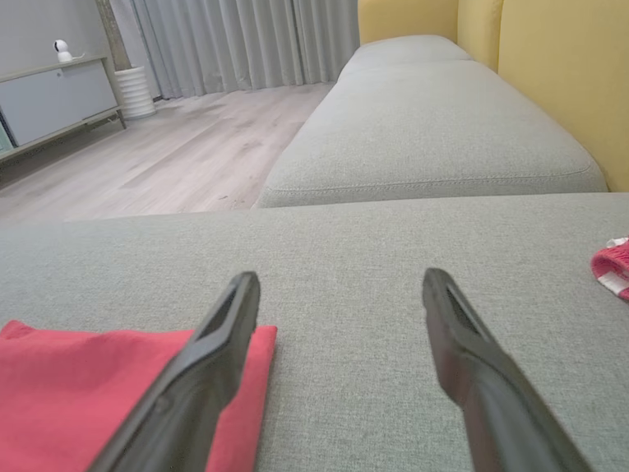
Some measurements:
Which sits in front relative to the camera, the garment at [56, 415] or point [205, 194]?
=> The garment at [56, 415].
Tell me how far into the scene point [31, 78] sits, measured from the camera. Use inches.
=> Approximately 90.2 inches.
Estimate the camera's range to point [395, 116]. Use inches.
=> Approximately 31.9 inches.
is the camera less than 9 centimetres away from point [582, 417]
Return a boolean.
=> False
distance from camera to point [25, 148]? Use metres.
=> Approximately 2.260 metres.
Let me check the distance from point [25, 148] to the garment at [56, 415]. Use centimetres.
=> Approximately 255.2 centimetres.
